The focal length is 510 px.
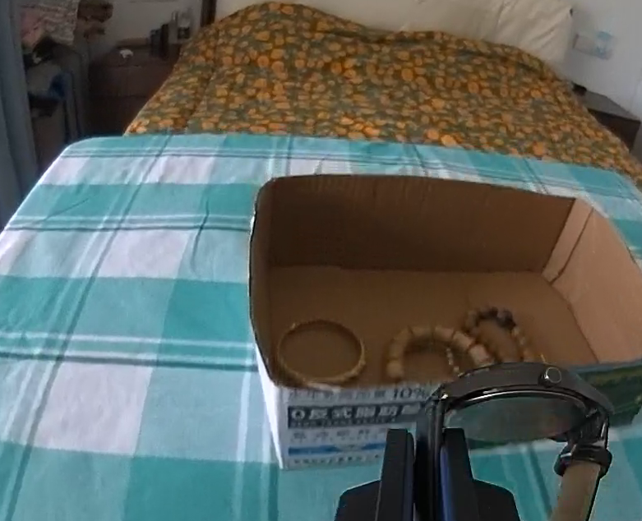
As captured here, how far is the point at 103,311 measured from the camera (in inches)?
15.52

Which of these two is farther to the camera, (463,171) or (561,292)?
(463,171)

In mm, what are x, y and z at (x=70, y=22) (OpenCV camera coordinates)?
(-1104, -1013, 1801)

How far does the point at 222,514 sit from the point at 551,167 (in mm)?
691

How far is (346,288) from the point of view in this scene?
0.434m

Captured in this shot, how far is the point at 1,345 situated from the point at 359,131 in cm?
128.1

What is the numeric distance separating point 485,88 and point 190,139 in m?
1.630

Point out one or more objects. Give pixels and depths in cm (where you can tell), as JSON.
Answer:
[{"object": "black wristwatch", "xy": [520, 408], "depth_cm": 11.6}, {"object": "gold bangle", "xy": [321, 351]}, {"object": "teal checked cloth", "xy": [97, 396], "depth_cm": 32.7}, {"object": "open cardboard box", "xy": [615, 273], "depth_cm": 37.8}]

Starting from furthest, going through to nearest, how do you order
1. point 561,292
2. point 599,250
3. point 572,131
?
point 572,131, point 561,292, point 599,250

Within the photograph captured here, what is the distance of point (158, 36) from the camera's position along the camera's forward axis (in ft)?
7.264

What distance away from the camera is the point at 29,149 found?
166.9 centimetres

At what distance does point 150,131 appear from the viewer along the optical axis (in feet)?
4.429

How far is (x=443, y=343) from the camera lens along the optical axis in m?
0.374

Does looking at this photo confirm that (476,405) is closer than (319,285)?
Yes

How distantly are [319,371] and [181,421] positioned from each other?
0.104 m

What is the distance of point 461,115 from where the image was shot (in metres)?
1.706

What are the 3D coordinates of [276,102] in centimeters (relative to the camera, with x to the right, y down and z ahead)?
(-16.2, -52.8, 164.8)

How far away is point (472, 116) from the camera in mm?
1717
